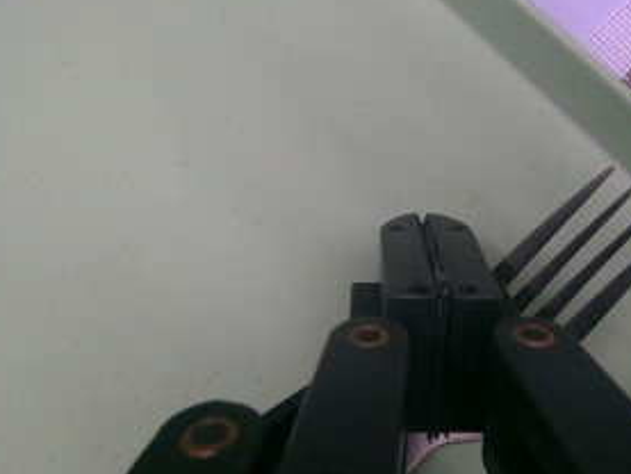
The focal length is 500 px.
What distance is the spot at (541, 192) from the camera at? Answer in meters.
0.111 m
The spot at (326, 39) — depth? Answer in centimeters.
12.8 cm
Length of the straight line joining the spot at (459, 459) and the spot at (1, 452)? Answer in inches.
3.8 in
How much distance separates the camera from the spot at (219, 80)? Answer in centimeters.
12.9 cm
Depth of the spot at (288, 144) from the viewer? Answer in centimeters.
12.3 cm
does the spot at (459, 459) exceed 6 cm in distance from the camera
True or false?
True
